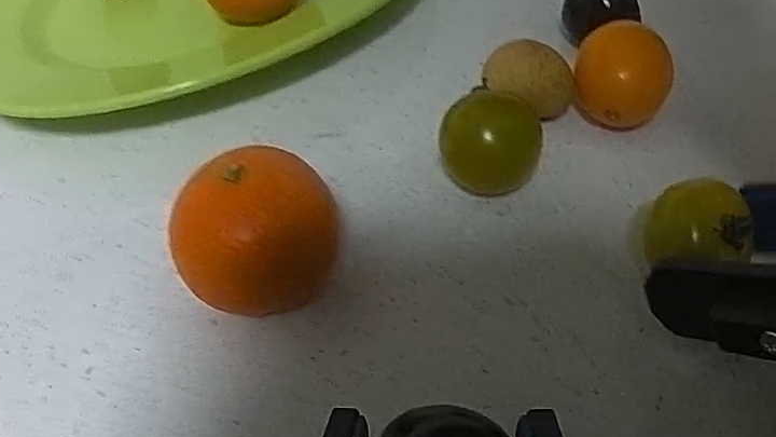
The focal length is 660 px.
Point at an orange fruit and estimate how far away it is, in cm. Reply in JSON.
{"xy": [253, 226], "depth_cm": 13.7}
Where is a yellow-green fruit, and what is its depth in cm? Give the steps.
Location: (529, 70)
Edges: (493, 52), (572, 97)
Size in pixels = √((572 − 493)² + (97 − 52)²) = 91 px
Physical size ≈ 2.7 cm
Depth = focal length × physical size ÷ size in pixels = 660 × 2.7 ÷ 91 = 19.6 cm
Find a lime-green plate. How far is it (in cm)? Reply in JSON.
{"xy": [38, 45], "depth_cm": 22.6}
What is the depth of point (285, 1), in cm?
22.0
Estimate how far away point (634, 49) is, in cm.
18.2
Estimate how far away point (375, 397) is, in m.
0.143
